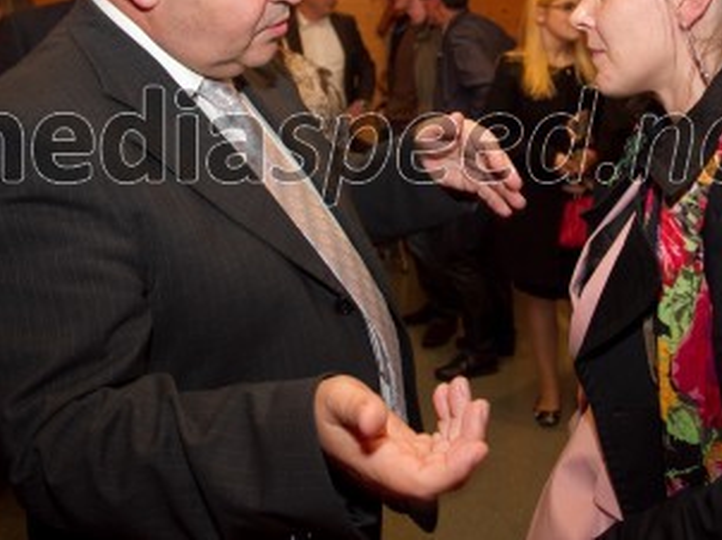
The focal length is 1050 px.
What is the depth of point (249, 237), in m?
1.193
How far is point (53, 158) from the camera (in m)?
1.093
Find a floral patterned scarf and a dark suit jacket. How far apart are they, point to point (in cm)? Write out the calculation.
Floral patterned scarf: at (694, 309), depth ≈ 121.4 cm
Dark suit jacket: at (144, 302), depth ≈ 109.8 cm
Difference across the image ≈ 60.3 cm
Depth difference = 121.4 - 109.8 = 11.6 cm
Straight-line distance = sqrt(difference across the image^2 + depth difference^2) = sqrt(60.3^2 + 11.6^2) = 61.4 cm
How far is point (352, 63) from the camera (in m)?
3.998
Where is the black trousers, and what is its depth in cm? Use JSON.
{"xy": [464, 278], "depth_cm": 323.9}
